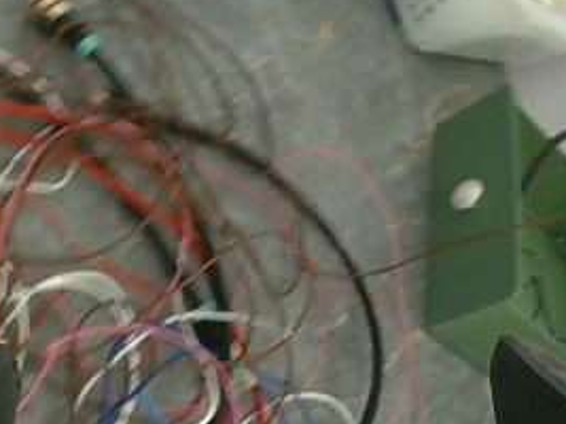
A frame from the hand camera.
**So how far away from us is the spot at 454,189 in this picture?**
Approximately 56 cm

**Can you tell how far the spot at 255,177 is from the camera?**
Approximately 46 cm

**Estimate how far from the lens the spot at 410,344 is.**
Approximately 50 cm

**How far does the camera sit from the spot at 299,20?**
Approximately 55 cm

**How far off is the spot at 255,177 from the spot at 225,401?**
Approximately 15 cm

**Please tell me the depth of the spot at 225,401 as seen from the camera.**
Approximately 34 cm

